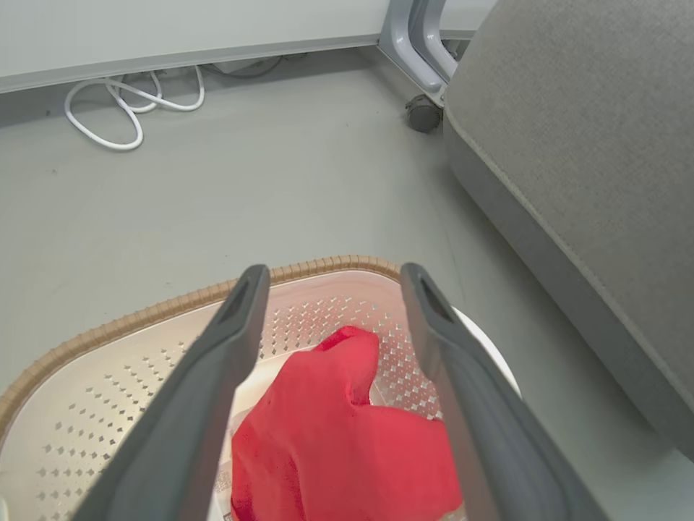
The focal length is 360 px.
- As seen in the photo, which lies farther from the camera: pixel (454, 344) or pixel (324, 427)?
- Pixel (324, 427) is further away.
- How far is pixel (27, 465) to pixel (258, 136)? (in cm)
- 46.7 centimeters
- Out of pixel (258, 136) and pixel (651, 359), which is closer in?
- Pixel (651, 359) is closer to the camera.
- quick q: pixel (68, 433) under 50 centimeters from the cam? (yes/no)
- yes
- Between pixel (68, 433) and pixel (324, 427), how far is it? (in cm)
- That's roughly 17.1 centimeters.
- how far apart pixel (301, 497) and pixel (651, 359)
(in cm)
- Close to 33.7 centimeters.
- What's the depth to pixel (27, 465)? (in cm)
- 19.4 centimeters, roughly.
